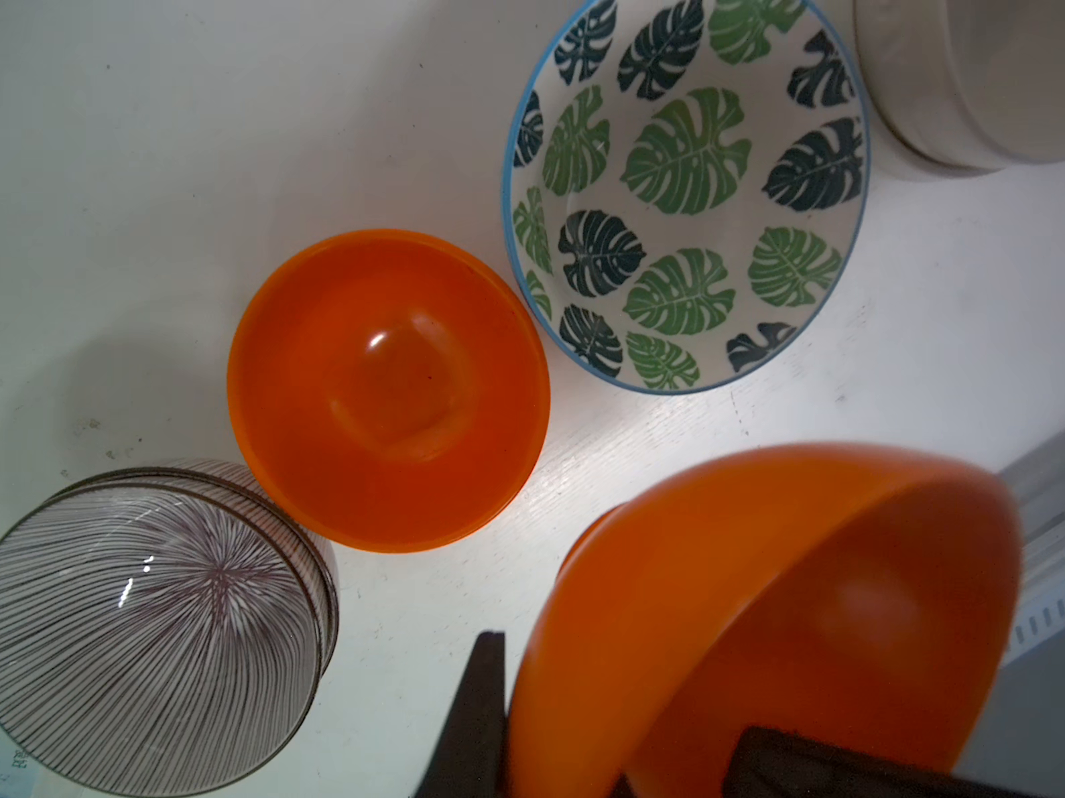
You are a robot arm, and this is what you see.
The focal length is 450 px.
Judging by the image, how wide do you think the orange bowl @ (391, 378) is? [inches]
4.2 inches
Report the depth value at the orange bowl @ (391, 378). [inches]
7.6 inches
